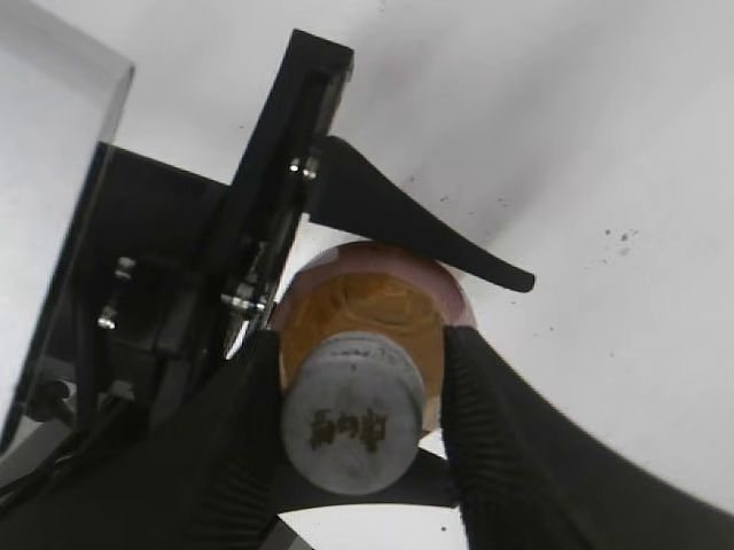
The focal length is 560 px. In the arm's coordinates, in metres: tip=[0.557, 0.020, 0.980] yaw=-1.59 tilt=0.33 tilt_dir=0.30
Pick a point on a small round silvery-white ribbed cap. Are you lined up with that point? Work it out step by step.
Small round silvery-white ribbed cap: at (356, 398)
Spot straight below the gripper: (364, 371)
Gap right in the picture ≈ -0.001 m
Gap up in the picture ≈ 0.000 m
Picture right, in the arm's axes = (cos(yaw), sin(yaw)) = (cos(-1.59), sin(-1.59)) = (-0.019, -1.000)
Picture up, in the arm's axes = (-sin(yaw), cos(yaw)) = (1.000, -0.019)
Move = gap right · picture right + gap up · picture up = -0.001 · (-0.019, -1.000) + 0.000 · (1.000, -0.019) = (0.000, 0.001) m
New position = tip + move = (0.557, 0.020) + (0.000, 0.001) = (0.557, 0.021) m
Length of the move = √(0.000² + 0.001²) = 0.001 m
Lined up (within 0.02 m)? 0.001 < 0.02, so yes
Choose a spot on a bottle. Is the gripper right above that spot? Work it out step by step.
Bottle: at (360, 317)
Spot straight below the gripper: (364, 371)
Gap right in the picture ≈ -0.003 m
Gap up in the picture ≈ 0.007 m
Picture right, in the arm's axes = (cos(yaw), sin(yaw)) = (cos(-1.59), sin(-1.59)) = (-0.019, -1.000)
Picture up, in the arm's axes = (-sin(yaw), cos(yaw)) = (1.000, -0.019)
Move = gap right · picture right + gap up · picture up = -0.003 · (-0.019, -1.000) + 0.007 · (1.000, -0.019) = (0.007, 0.003) m
New position = tip + move = (0.557, 0.020) + (0.007, 0.003) = (0.564, 0.023) m
Length of the move = √(0.007² + 0.003²) = 0.008 m
Lined up (within 0.02 m)? 0.008 < 0.02, so yes
